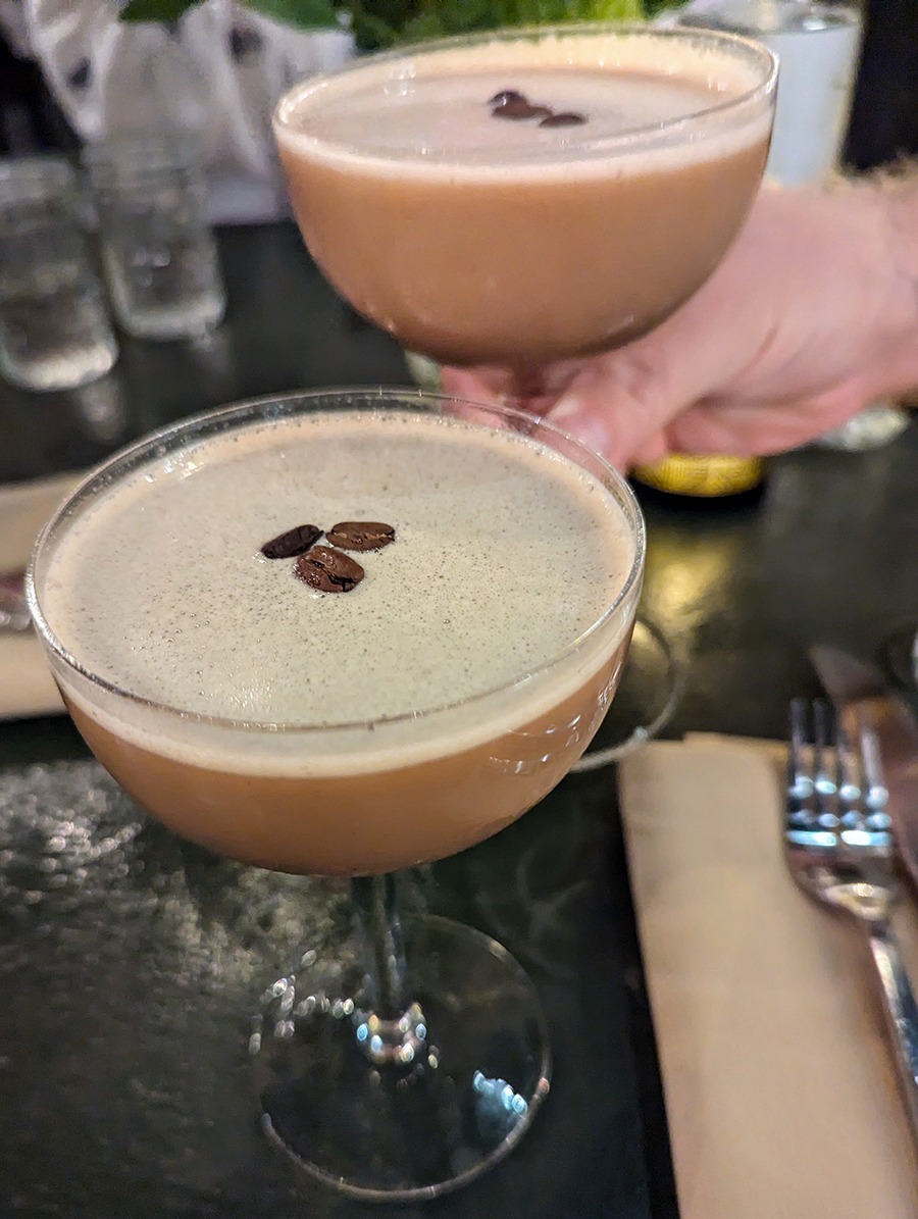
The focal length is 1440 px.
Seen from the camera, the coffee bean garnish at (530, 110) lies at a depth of 28.7cm.
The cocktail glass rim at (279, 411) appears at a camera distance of 26.9cm.
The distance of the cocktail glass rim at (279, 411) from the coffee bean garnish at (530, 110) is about 8.1cm.
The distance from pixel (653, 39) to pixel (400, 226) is 8.5cm.
